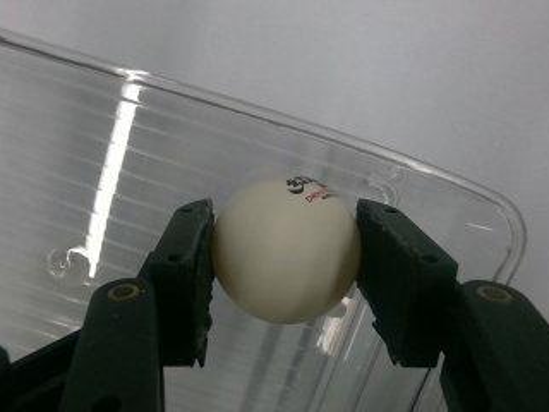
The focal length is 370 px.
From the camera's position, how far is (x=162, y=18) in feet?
0.485

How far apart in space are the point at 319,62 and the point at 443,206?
0.081 m

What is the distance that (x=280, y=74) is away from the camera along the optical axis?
0.153 m

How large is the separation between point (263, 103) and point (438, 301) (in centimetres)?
10.8

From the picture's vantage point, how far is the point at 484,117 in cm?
15.9

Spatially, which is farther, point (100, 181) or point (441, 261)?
point (100, 181)

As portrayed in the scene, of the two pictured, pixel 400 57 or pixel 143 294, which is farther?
pixel 400 57

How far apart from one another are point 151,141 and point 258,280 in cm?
10.4

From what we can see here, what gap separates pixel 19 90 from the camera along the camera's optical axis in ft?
0.490

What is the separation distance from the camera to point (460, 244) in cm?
16.8

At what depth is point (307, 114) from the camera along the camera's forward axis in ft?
0.511

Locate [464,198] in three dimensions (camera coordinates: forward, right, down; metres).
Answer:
(0.164, 0.081, -0.003)

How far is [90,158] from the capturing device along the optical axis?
0.508ft

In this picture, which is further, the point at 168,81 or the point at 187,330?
the point at 168,81

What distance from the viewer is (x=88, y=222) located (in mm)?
160

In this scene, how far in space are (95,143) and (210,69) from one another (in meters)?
0.058

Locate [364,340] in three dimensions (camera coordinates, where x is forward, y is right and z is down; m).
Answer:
(0.174, 0.041, 0.062)
